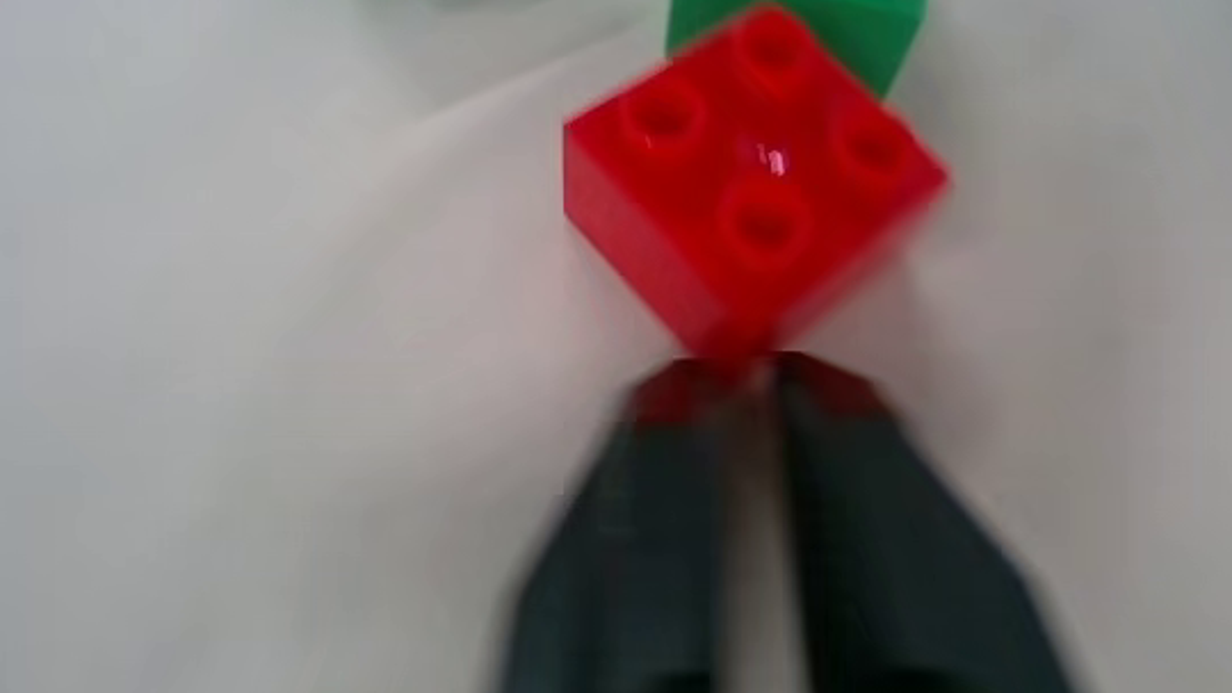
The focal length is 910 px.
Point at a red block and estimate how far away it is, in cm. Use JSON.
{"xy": [756, 176], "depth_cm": 9.2}
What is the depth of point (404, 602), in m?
0.095
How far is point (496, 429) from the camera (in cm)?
10.5
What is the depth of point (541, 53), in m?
0.132
